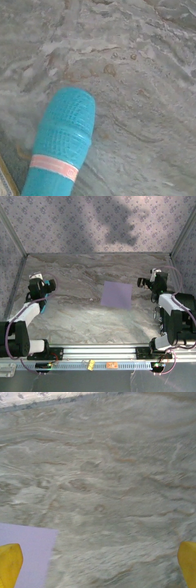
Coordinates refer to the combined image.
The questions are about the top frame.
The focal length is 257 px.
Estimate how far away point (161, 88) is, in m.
0.270
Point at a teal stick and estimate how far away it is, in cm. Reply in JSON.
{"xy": [60, 161], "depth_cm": 18.3}
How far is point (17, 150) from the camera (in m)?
0.223
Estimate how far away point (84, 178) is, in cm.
21.5
